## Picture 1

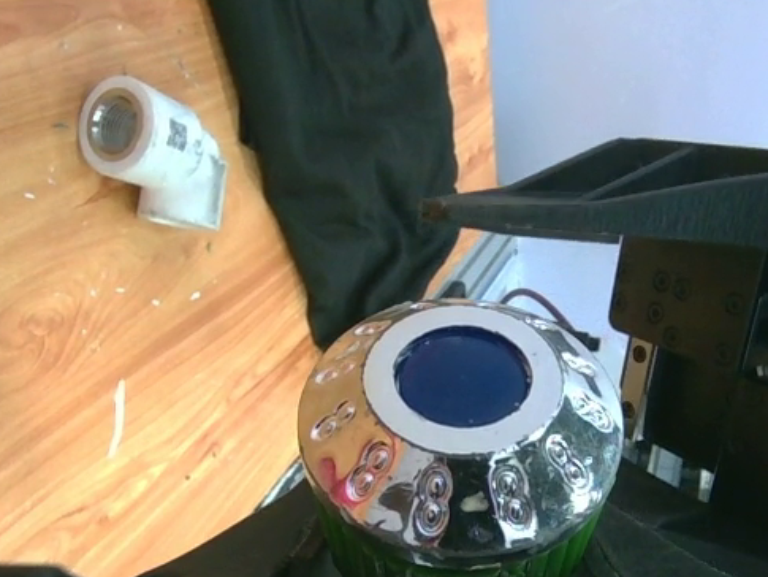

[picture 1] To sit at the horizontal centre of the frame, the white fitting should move right.
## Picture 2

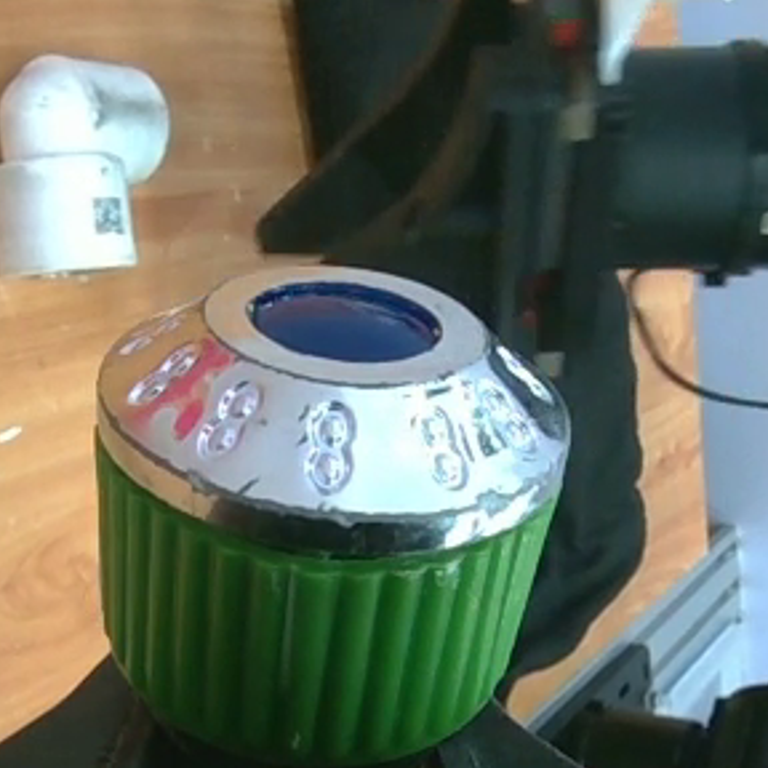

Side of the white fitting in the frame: left.
